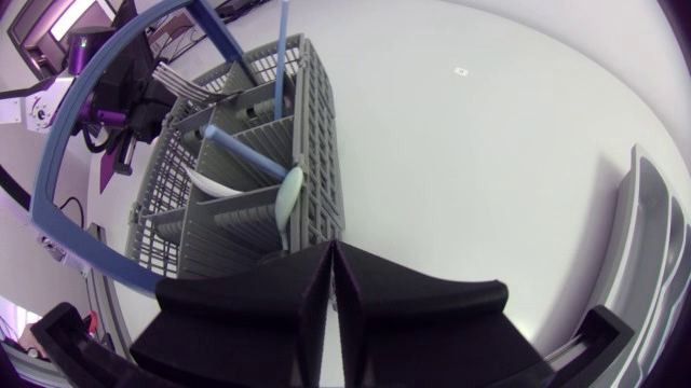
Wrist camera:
**How far do you reckon point column 178, row 16 is from point column 465, row 250 in centimetres? Just the number.**
240.2

**How much farther than point column 419, row 11 is point column 178, row 16 from the camera in centimetres? Just the number.**
101.9

**Can you measure point column 538, row 203 to point column 436, row 37 in centimetres? Just the number.**
30.8

**Point column 416, row 174 — depth in centimetres? Just the number.**
22.9

**Let me know the depth of point column 538, row 203. In centimetres, please. Just the number.**
17.6

